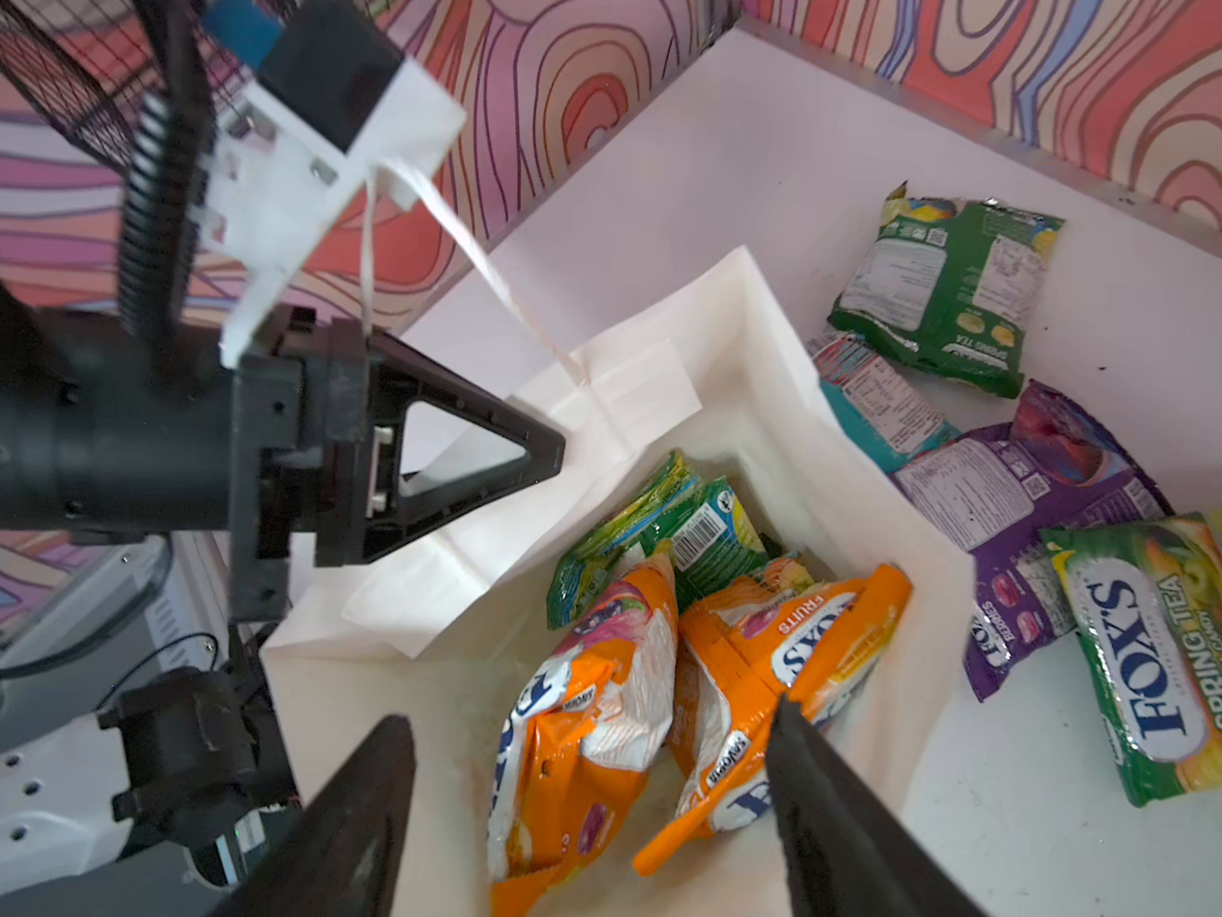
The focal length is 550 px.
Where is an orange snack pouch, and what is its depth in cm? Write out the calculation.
Pixel: (588, 723)
Opposite edges: (515, 703), (653, 761)
Apparent size = sqrt((653 - 515)^2 + (761 - 703)^2) = 150 px
True size: about 5.9 cm
Depth = focal length * true size / apparent size = 550 * 5.9 / 150 = 21.6 cm
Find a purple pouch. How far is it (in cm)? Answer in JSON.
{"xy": [1028, 475], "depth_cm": 33.1}
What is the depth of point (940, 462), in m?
0.35
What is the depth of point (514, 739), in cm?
20.0
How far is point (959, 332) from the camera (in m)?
0.40
